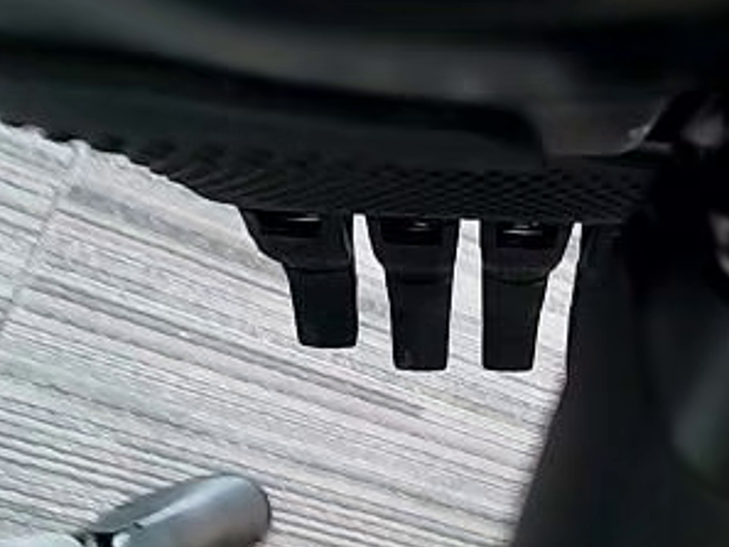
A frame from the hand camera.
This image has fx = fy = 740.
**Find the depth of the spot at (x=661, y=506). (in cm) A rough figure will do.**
around 6 cm

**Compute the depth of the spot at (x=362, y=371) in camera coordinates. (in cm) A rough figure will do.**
around 62 cm

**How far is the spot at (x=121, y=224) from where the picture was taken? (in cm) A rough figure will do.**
around 61 cm

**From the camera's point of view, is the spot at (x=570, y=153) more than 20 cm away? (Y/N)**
N

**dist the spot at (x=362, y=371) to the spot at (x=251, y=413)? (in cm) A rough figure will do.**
around 9 cm

